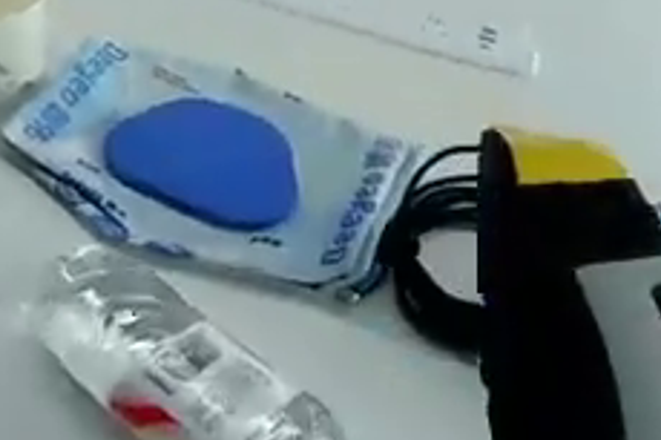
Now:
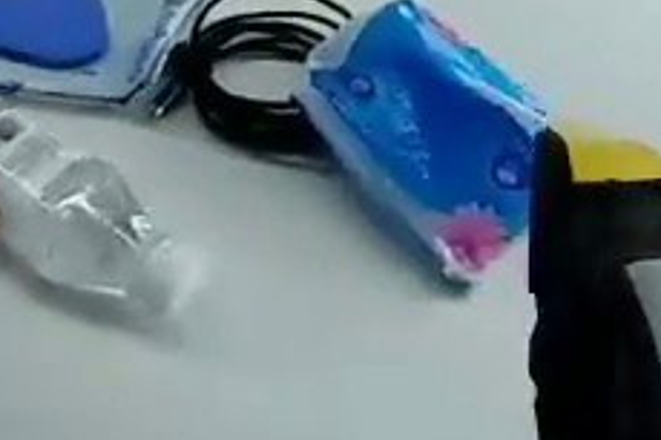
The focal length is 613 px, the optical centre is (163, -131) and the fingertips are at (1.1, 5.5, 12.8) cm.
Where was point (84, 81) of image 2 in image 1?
[267, 254]
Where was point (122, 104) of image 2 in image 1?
[313, 289]
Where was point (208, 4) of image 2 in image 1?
[419, 168]
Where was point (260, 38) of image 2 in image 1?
[468, 209]
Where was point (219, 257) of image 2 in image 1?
out of view
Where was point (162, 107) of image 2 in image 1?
[358, 293]
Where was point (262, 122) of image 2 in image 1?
[476, 322]
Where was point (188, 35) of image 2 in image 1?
[396, 209]
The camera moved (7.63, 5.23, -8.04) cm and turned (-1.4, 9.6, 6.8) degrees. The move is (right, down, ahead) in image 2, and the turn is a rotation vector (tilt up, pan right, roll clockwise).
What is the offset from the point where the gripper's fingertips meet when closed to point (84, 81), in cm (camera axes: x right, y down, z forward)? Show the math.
Same point in image 1: (267, 254)
Lens distortion: too large to triangulate
Depth ≈ 34.4 cm
Right of the camera ≈ -4.7 cm
Down from the camera ≈ 12.5 cm
Offset = (right, down, depth) - fingertips = (-4.7, 12.5, 34.4) - (1.1, 5.5, 12.8) = (-5.8, 7.0, 21.6) cm
Between the fingers? no
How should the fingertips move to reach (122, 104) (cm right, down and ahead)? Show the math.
Same point in image 1: (313, 289)
Lens distortion: too large to triangulate
Depth ≈ 33.0 cm
Right of the camera ≈ -2.4 cm
Down from the camera ≈ 13.4 cm
Offset = (right, down, depth) - fingertips = (-2.4, 13.4, 33.0) - (1.1, 5.5, 12.8) = (-3.5, 7.9, 20.2) cm
Between the fingers? no
